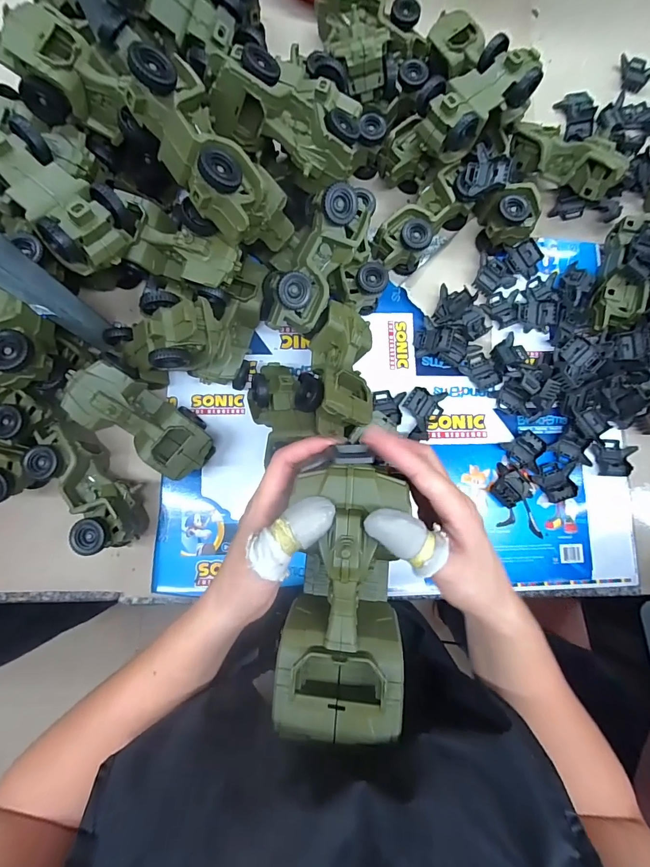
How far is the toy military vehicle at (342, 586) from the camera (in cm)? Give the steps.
Opposite edges: (354, 462), (335, 743)
Real size ~ 18.6 cm
Size in the image = sqrt((354 - 335)**2 + (743 - 462)**2) = 282 px
Focal length ~ 390 px
Distance from the camera = focal length * real size / size in the image = 390 * 18.6 / 282 = 25.7 cm
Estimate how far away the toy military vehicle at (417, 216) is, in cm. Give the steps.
Opposite edges: (372, 250), (461, 167)
Real size ~ 18.0 cm
Size in the image = sqrt((461 - 372)**2 + (250 - 167)**2) = 122 px
Distance from the camera = focal length * real size / size in the image = 390 * 18.0 / 122 = 57.5 cm
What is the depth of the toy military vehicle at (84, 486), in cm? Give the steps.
Opposite edges: (54, 417), (97, 553)
Real size ~ 19.0 cm
Size in the image = sqrt((97 - 54)**2 + (553 - 417)**2) = 143 px
Distance from the camera = focal length * real size / size in the image = 390 * 19.0 / 143 = 51.8 cm
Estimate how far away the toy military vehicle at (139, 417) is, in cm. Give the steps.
Opposite edges: (71, 377), (207, 461)
Real size ~ 20.4 cm
Size in the image = sqrt((207 - 71)**2 + (461 - 377)**2) = 160 px
Distance from the camera = focal length * real size / size in the image = 390 * 20.4 / 160 = 49.7 cm
